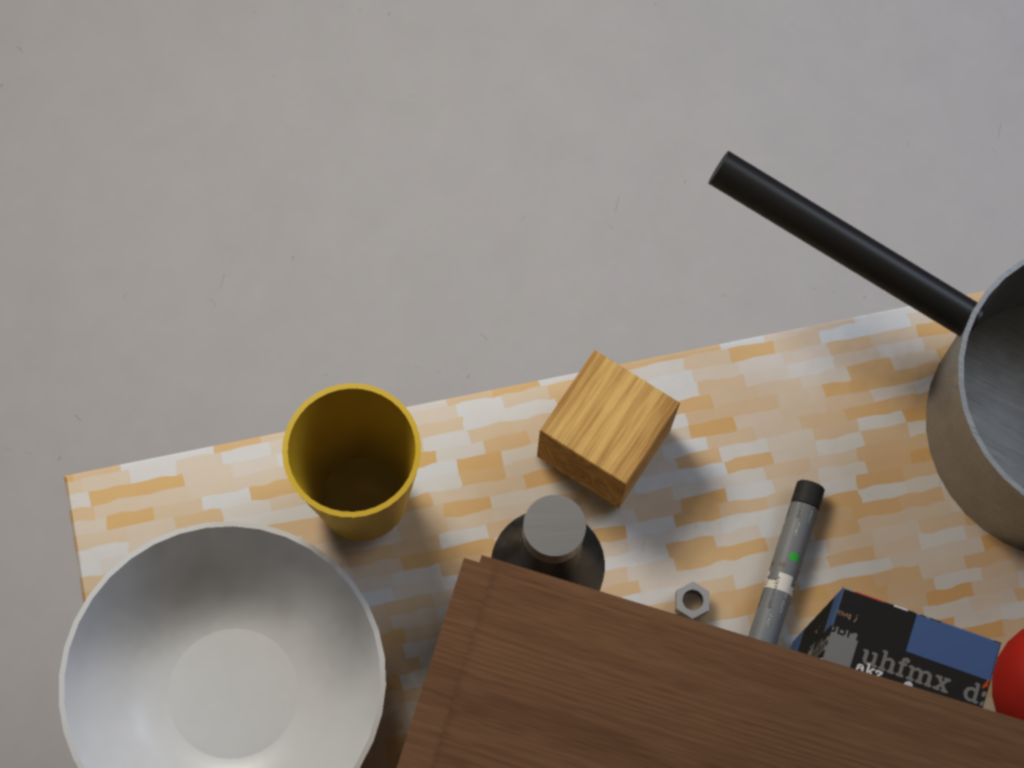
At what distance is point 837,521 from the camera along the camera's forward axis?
1.176 meters

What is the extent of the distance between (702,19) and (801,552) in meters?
0.919

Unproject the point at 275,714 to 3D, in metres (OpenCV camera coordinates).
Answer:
(-0.137, 0.191, 1.132)

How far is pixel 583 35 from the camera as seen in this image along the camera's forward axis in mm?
1941

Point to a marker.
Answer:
[787,561]

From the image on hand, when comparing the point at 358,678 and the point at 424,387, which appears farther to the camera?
the point at 424,387

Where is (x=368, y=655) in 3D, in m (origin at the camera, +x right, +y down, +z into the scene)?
(-0.081, 0.153, 1.108)

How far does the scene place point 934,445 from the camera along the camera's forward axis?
117.6 cm

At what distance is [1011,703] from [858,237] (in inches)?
10.80

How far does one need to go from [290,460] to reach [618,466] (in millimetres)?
189

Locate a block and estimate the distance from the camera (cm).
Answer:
[606, 428], 112.9 cm

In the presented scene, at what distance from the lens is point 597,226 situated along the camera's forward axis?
1882 millimetres

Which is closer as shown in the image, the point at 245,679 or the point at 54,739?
the point at 245,679

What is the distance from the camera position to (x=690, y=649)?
0.841 metres

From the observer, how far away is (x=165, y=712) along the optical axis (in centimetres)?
113.1

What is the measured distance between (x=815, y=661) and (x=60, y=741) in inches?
41.50

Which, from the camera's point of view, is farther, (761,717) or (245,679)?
(245,679)

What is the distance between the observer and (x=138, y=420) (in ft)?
5.963

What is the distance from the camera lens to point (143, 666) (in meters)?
1.134
